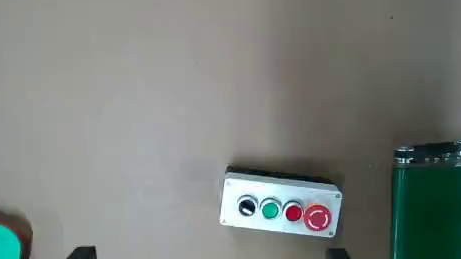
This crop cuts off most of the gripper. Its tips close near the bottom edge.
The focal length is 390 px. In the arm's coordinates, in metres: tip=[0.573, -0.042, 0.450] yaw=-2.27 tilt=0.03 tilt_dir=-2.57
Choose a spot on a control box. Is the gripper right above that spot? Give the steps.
Control box: pixel (280, 210)
Where the gripper would land: (226, 121)
Error right in the image: about 0.077 m
Error up in the image: about -0.118 m
Image right, in the arm's axes = (cos(yaw), sin(yaw)) = (cos(-2.27), sin(-2.27)) = (-0.644, -0.765)
Image up, in the arm's axes = (-sin(yaw), cos(yaw)) = (0.765, -0.644)
Move = error right * image right + error up * image up = 0.077 * (-0.644, -0.765) + (-0.118) * (0.765, -0.644) = (-0.140, 0.017) m
Goal = tip + move = (0.573, -0.042) + (-0.140, 0.017) = (0.433, -0.025) m
Length of the move = sqrt((-0.140)^2 + 0.017^2) = 0.141 m
Lined up (within 0.02 m)? 0.141 >= 0.02, so no
